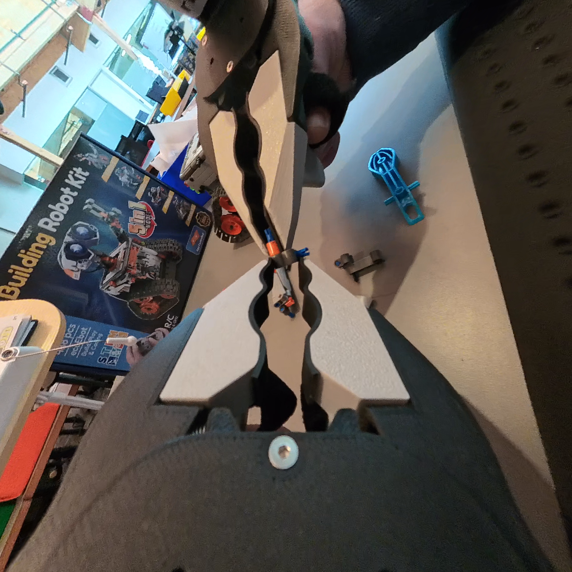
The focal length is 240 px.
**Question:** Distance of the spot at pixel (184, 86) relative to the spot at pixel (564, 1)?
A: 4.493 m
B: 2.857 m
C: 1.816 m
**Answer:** B

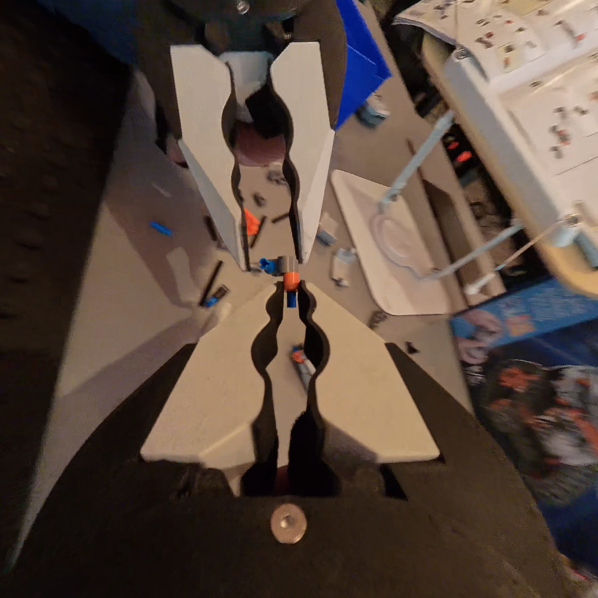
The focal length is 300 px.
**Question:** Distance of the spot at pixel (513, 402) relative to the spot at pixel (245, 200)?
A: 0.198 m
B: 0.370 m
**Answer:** B

